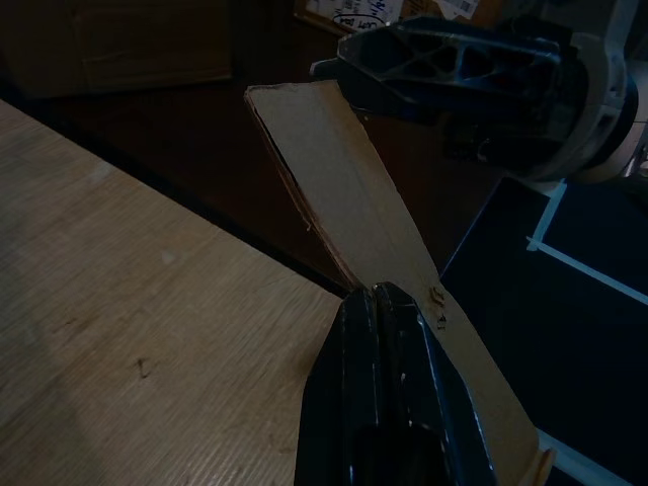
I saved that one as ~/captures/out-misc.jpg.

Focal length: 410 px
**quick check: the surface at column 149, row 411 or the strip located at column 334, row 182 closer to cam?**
The strip located at column 334, row 182 is in front.

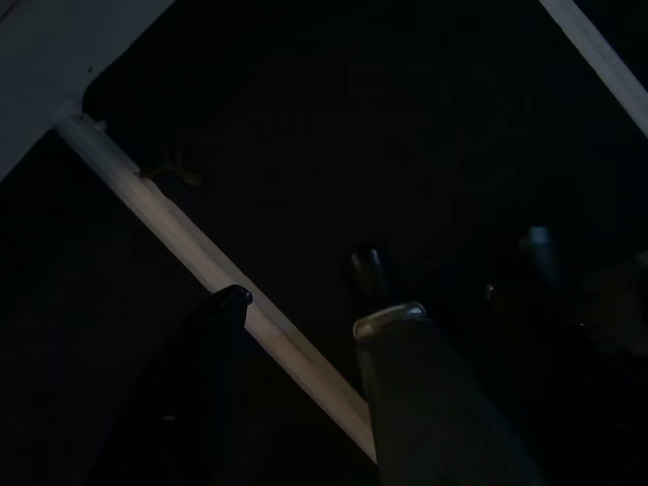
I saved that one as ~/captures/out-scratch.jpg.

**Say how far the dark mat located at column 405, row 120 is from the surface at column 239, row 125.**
Approximately 10.6 inches.

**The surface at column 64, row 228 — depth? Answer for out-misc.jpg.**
Close to 11.1 inches.

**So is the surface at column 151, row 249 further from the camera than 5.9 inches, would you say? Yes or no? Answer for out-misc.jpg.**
Yes.

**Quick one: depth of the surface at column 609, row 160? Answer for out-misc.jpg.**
7.0 inches from the camera.

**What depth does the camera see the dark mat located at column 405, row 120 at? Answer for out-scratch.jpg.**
It's roughly 26.3 inches from the lens.

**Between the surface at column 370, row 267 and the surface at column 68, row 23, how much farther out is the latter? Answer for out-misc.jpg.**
Roughly 9.4 inches farther from the camera.

